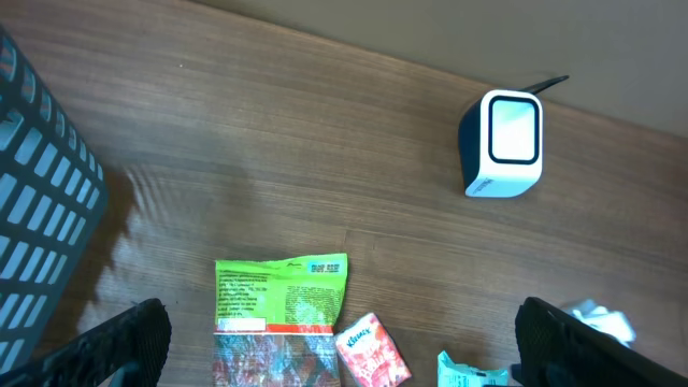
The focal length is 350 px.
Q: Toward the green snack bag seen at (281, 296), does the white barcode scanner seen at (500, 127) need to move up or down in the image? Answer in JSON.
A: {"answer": "down"}
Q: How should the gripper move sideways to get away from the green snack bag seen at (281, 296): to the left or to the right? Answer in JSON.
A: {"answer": "right"}
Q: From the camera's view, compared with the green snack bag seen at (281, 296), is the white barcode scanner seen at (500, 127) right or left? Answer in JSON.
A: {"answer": "right"}
